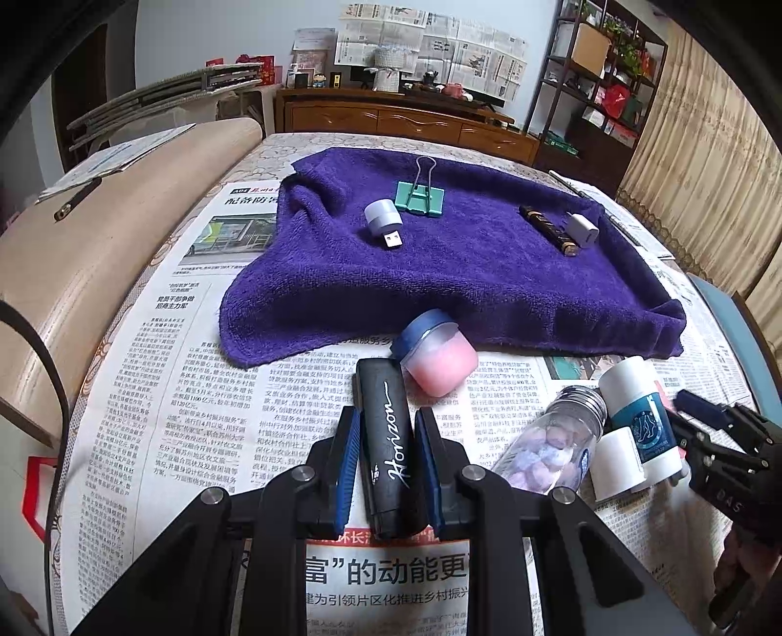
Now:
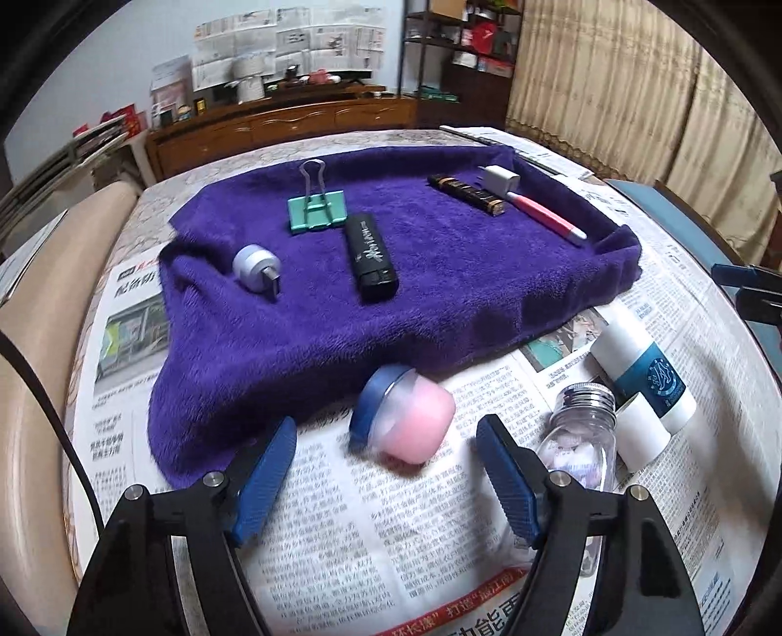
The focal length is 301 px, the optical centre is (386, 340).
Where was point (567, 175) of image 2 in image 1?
[648, 250]
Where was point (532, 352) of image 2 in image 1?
[554, 364]
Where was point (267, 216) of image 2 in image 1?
[376, 189]
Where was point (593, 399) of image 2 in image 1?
[589, 402]
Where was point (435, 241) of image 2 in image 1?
[506, 255]
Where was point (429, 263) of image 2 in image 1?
[495, 268]
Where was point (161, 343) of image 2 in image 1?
[256, 247]
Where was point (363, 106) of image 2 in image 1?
[488, 132]
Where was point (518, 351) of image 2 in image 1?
[542, 358]
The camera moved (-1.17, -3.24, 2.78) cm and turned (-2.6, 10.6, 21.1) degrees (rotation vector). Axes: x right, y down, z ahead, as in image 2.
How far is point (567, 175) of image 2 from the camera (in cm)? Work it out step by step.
Same point in image 1: (648, 250)
Lens distortion: too large to triangulate
Depth ≈ 36.7 cm
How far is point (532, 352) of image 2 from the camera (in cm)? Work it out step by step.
Same point in image 1: (554, 364)
Lens distortion: too large to triangulate
Depth ≈ 15.3 cm
